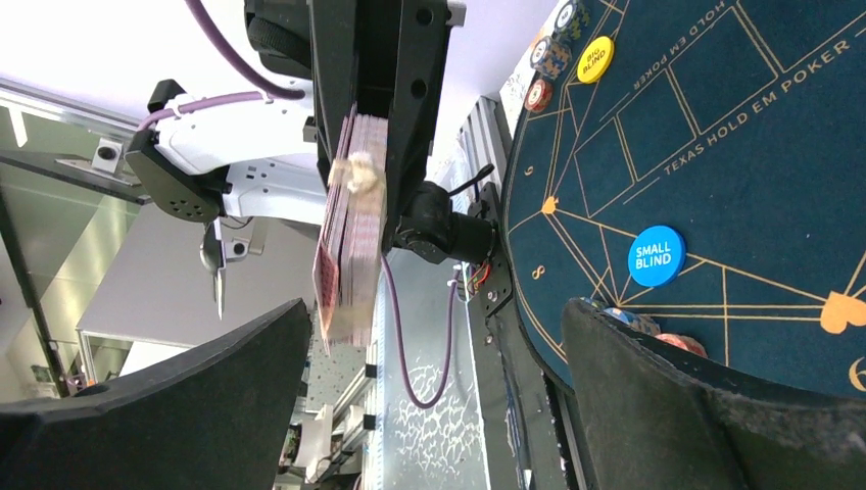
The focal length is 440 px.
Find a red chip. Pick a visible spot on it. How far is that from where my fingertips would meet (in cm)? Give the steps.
Where the fingertips would meet: at (434, 304), depth ≈ 14.9 cm
Red chip: at (539, 94), depth ≈ 55.8 cm
Forward = object depth − fingertip depth = 55.8 − 14.9 = 40.9 cm
Right of the fingertips ≈ 13.1 cm
Down from the fingertips ≈ -21.5 cm
Distance = √(forward² + right² + down²) = √(40.9² + 13.1² + (-21.5)²) = 48.0 cm
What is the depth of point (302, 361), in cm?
13.9
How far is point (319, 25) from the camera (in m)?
0.205
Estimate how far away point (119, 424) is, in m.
0.060
